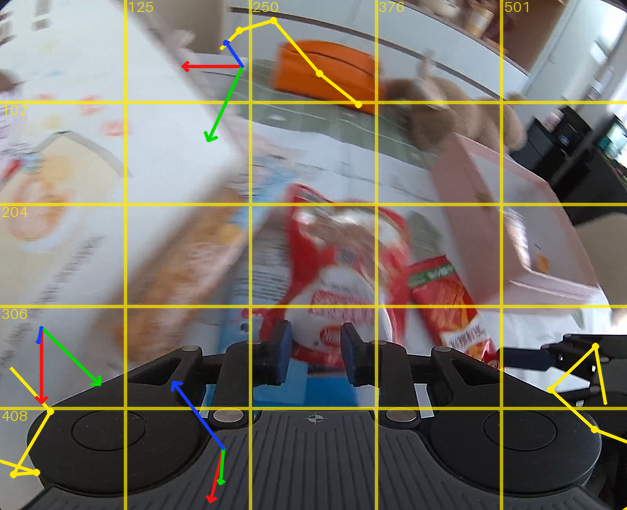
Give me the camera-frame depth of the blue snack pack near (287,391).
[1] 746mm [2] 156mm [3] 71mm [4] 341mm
2
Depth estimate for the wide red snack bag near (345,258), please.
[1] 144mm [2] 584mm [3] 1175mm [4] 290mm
1
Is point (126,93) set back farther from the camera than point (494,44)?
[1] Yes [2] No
2
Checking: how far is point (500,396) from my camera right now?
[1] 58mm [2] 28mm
1
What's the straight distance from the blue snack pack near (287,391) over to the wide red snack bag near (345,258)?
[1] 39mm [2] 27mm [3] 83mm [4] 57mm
3
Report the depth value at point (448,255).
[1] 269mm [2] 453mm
1
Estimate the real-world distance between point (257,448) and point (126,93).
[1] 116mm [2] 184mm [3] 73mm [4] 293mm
2
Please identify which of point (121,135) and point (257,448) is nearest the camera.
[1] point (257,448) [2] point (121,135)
1
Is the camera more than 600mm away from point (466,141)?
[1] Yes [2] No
2
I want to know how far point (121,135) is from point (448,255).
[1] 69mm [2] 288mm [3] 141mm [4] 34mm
2
